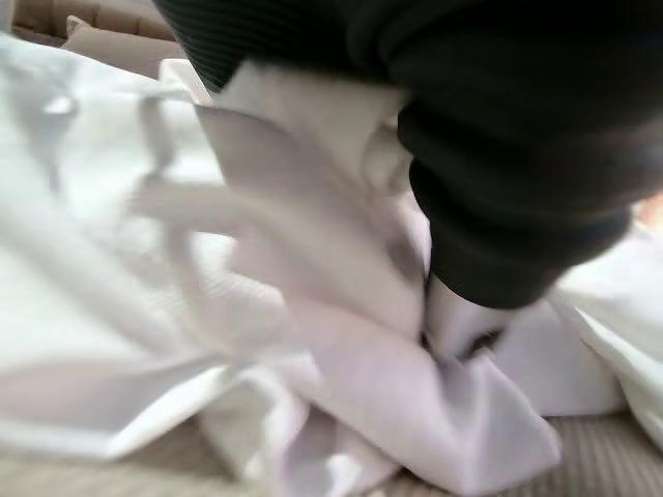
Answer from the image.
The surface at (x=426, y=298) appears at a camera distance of 7.5cm.
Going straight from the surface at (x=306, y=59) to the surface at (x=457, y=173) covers 3.4cm.
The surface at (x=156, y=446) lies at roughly 7.6cm from the camera.
